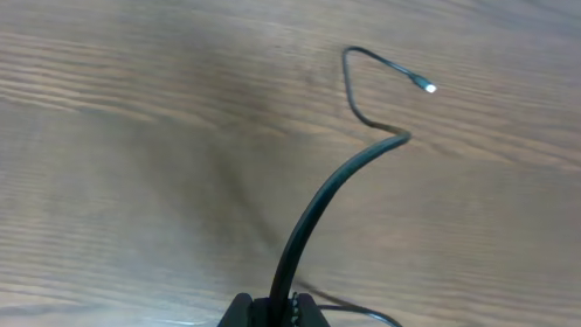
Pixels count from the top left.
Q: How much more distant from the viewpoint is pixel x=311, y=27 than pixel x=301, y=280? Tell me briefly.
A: Just about 10 centimeters.
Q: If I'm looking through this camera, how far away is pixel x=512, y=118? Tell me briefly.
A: Approximately 47 centimeters.
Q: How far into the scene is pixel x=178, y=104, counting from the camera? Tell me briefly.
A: Maybe 39 centimeters.
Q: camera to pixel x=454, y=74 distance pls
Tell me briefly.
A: Roughly 48 centimeters.
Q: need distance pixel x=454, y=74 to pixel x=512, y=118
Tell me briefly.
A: About 9 centimeters, straight-line.
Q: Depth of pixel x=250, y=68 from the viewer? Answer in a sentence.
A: It's 42 centimeters away.
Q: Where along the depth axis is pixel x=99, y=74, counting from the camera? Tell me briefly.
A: Approximately 39 centimeters.
